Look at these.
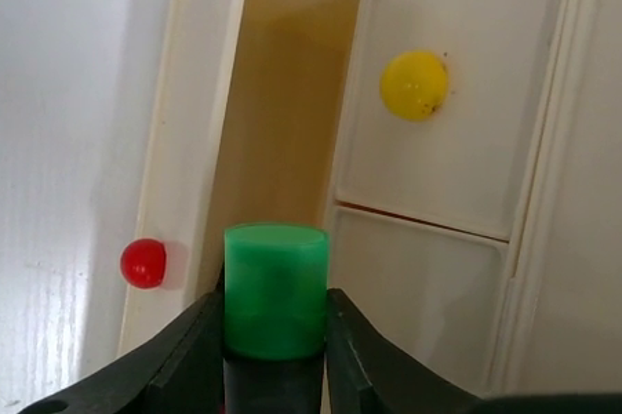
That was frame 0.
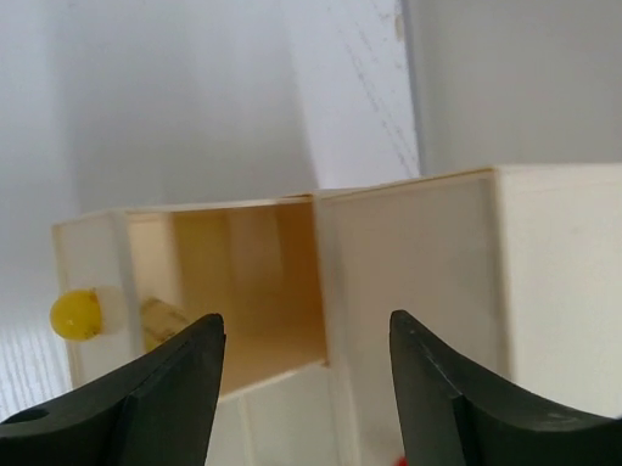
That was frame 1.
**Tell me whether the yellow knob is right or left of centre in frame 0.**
Right.

